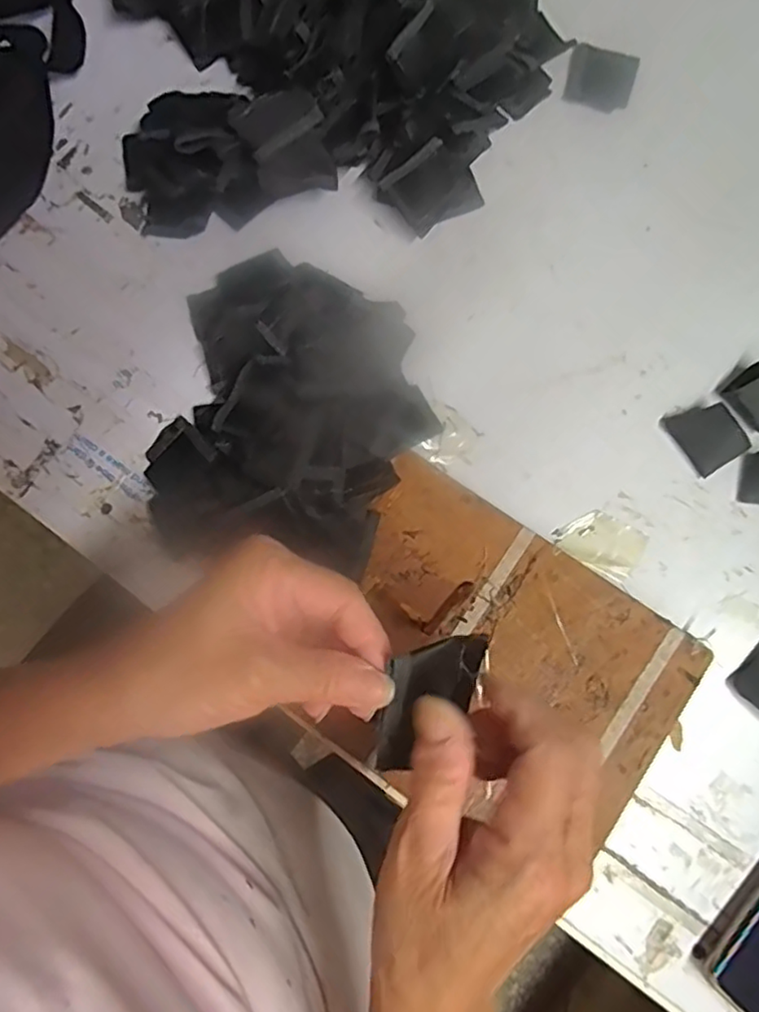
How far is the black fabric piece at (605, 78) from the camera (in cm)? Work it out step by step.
Opposite edges: (567, 70), (632, 88)
Actual span ≈ 5.2 cm
Span in pixels = √((632 - 567)² + (88 - 70)²) = 67 px
Focal length ≈ 630 px
Distance from the camera = focal length · actual span / span in pixels = 630 · 5.2 / 67 = 48.9 cm
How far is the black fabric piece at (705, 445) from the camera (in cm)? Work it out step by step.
Opposite edges: (685, 409), (728, 463)
Actual span ≈ 4.6 cm
Span in pixels = √((728 - 685)² + (463 - 409)²) = 69 px
Distance from the camera = focal length · actual span / span in pixels = 630 · 4.6 / 69 = 42.0 cm
